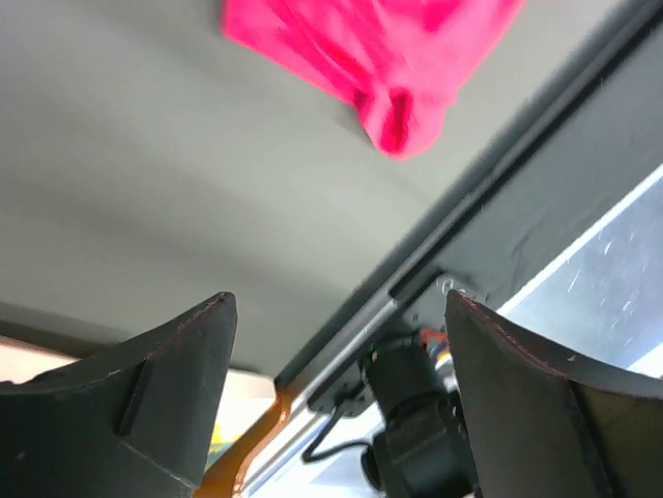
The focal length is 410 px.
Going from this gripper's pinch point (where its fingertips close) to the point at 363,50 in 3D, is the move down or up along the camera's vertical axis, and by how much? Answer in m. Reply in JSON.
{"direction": "up", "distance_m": 0.113}

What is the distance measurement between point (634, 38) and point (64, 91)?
0.34 m

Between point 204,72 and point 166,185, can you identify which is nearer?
point 204,72

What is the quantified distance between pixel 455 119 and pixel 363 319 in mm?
184

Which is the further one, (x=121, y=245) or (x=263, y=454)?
(x=263, y=454)

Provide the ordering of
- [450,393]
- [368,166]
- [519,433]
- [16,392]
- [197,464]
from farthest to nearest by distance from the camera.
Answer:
[450,393], [368,166], [197,464], [519,433], [16,392]

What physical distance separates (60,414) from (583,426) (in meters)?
0.08

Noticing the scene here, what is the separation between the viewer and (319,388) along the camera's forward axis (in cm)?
39.9

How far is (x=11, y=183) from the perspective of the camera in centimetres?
20.3

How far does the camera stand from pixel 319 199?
26.5cm

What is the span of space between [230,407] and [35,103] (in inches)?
9.48

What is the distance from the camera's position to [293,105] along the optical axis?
0.727ft

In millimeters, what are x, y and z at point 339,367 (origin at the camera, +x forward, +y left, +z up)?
(384, -2, -112)

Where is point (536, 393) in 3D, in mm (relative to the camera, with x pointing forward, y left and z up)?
(79, -39, -28)

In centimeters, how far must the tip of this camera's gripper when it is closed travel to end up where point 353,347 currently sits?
23.3

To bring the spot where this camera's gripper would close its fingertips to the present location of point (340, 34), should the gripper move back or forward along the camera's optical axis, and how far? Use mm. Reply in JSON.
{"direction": "forward", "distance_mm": 35}

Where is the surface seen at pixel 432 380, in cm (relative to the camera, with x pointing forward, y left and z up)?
(33.8, -8.0, -10.9)

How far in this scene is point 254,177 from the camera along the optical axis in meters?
0.24

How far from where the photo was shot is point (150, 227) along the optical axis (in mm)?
241

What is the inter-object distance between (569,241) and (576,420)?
0.34 meters

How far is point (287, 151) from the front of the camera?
237 mm

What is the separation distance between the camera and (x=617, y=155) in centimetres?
31.2

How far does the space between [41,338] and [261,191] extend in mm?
179

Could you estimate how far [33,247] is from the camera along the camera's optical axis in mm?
227

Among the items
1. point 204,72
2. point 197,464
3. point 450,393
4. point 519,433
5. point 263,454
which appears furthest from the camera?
point 263,454

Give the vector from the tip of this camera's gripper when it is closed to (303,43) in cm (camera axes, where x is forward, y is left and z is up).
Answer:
(4.1, 1.7, 11.6)
